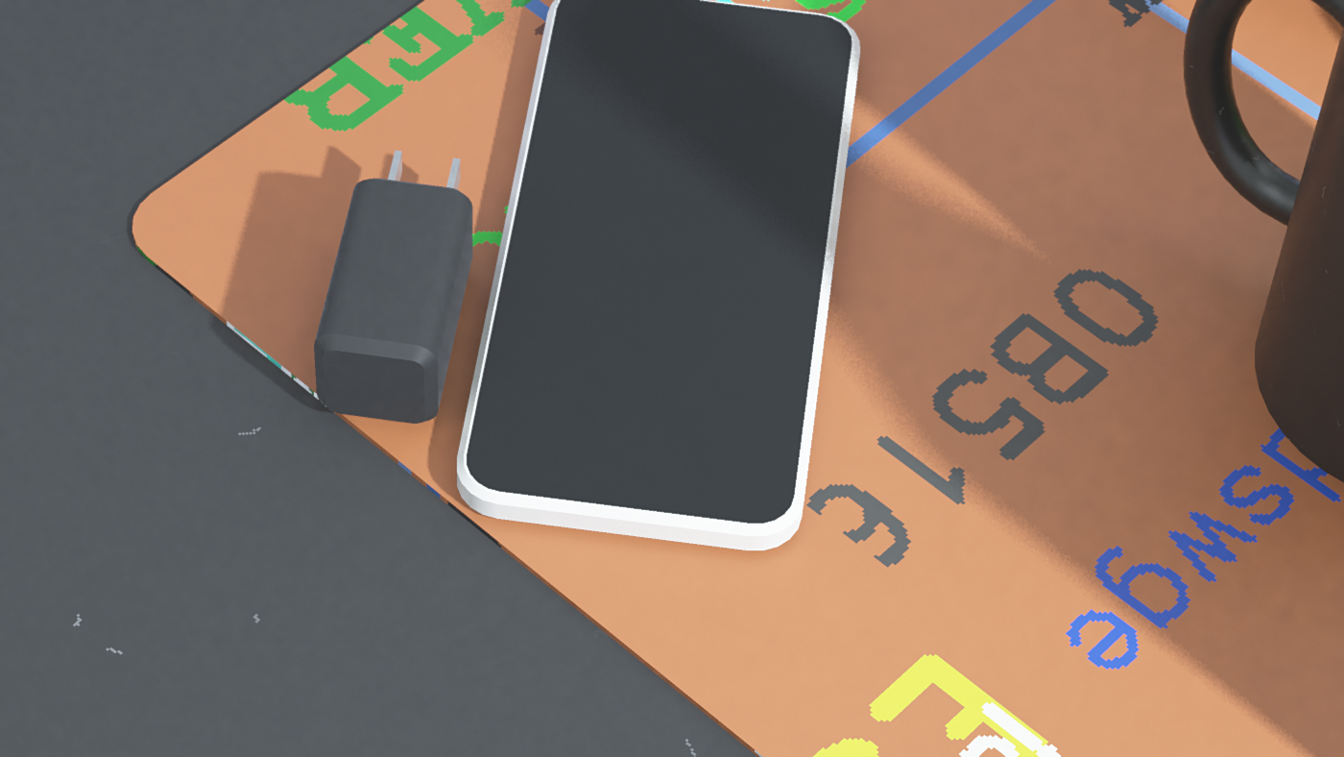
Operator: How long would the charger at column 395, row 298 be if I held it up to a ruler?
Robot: 0.051 m.
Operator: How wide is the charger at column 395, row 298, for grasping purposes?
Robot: 0.027 m.
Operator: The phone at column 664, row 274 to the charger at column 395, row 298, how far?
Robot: 0.063 m.
